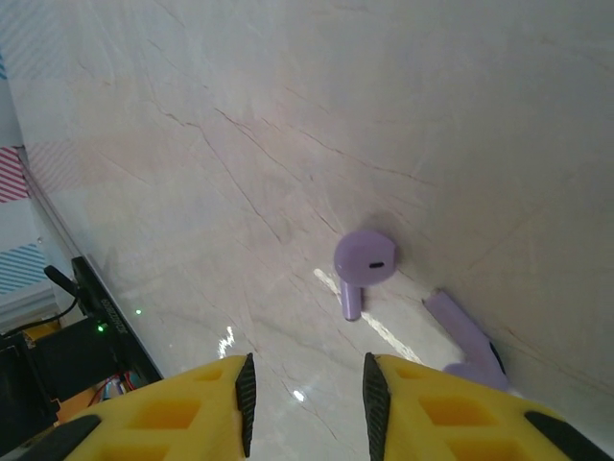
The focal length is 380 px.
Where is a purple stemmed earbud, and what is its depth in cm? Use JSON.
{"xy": [363, 254], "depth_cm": 9.8}
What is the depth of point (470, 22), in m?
0.07
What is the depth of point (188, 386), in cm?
7.3
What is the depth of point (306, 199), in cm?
12.1
